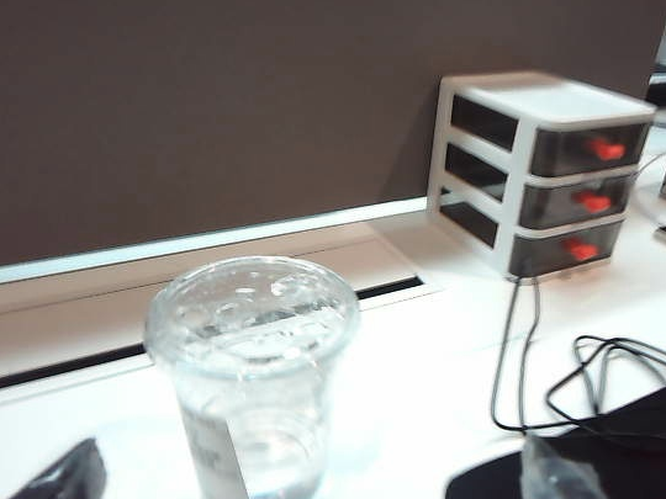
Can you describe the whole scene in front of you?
A clear plastic cup with a domed lid stands on a white desk in front of a dark brown panel. Farther back on the right is a small white drawer unit with dark see-through drawers and red handles. Black cables run across the desk near a black object at the lower right.
What is the Euclidean distance between the surface at (327, 133) and the cup at pixel (253, 382)? Reply in plain English.
Looks like 36.9 cm.
Compute the depth of the cup at pixel (253, 382) in camera coordinates. Reply in plain English.
It's about 22.8 cm away.
Is the surface at (317, 228) more distant from the camera than 93 cm? Yes or no?
No
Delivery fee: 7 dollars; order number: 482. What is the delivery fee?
The delivery fee is 7 dollars.
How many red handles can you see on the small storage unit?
There are three red handles.
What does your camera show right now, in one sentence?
It shows a white desk with a clear plastic cup, a small set of drawers and some black cables.
